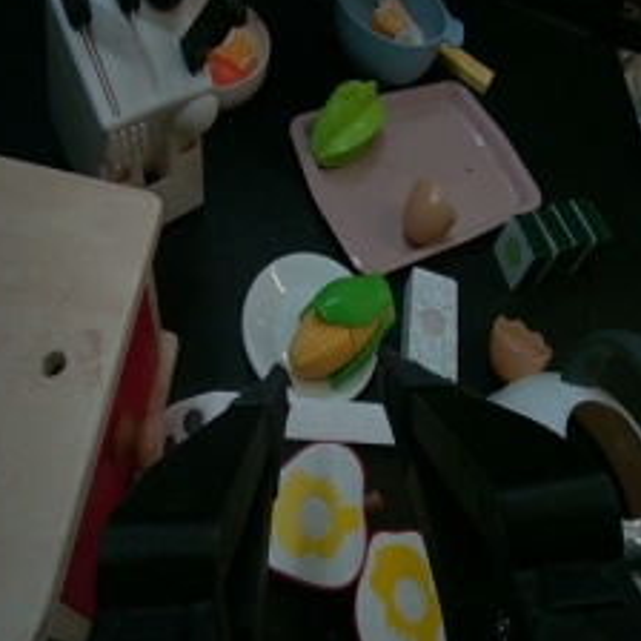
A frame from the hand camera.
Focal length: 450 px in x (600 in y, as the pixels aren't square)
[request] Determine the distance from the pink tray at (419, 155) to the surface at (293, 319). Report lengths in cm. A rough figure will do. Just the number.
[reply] 22
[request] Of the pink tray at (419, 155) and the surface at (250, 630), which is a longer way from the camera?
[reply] pink tray at (419, 155)
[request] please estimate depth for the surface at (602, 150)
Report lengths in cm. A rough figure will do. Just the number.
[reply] 56
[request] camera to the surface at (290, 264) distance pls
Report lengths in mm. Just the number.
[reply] 382
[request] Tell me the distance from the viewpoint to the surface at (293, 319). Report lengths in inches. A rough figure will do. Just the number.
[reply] 15
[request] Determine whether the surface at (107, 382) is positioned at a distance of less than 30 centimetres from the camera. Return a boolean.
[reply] true
